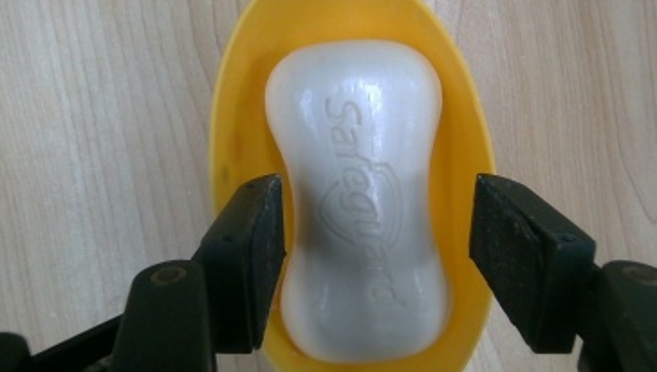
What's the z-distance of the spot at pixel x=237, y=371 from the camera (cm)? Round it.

16

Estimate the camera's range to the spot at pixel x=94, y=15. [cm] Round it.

16

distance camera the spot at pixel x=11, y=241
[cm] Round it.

16

